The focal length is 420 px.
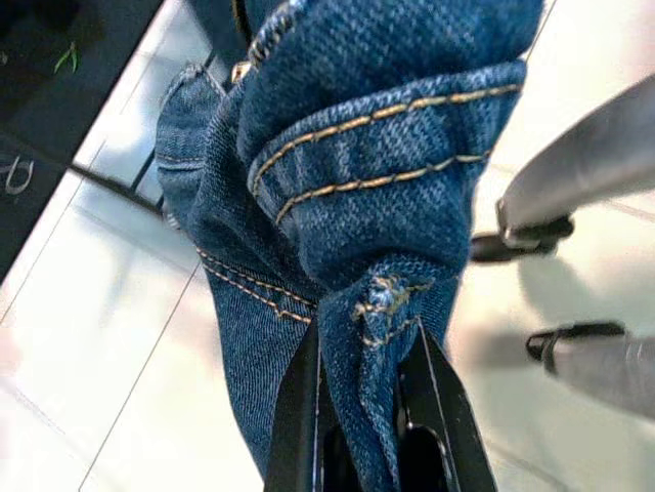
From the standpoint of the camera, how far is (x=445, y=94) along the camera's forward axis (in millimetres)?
62

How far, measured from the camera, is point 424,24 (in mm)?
61

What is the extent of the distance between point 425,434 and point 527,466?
83.7 cm

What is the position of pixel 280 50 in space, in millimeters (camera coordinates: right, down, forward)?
(-8, -32, 67)

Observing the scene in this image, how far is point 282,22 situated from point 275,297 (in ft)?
0.266

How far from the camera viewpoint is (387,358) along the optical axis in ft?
0.218

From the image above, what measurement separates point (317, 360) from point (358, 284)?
0.017 metres

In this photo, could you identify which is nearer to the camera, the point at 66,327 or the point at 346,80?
the point at 346,80

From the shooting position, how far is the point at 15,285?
1.081 metres

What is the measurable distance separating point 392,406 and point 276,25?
0.065 metres

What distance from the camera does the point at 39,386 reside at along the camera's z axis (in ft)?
3.265

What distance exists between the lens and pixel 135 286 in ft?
3.305

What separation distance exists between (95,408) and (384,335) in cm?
111.2

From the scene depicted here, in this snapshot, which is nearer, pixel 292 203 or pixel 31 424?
pixel 292 203

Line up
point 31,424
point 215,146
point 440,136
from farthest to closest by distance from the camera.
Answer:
1. point 31,424
2. point 215,146
3. point 440,136

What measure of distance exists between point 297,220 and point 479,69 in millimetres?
39

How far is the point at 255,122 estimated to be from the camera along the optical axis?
0.077m

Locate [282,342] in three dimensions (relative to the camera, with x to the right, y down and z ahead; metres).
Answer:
(-0.014, 0.029, 0.124)

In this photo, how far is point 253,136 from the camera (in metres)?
0.079

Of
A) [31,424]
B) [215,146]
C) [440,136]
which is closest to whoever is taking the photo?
[440,136]

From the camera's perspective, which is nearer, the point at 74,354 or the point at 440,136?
the point at 440,136

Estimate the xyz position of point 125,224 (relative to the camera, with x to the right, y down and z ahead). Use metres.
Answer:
(-0.522, -0.049, 1.053)

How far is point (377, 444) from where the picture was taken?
6.6 cm
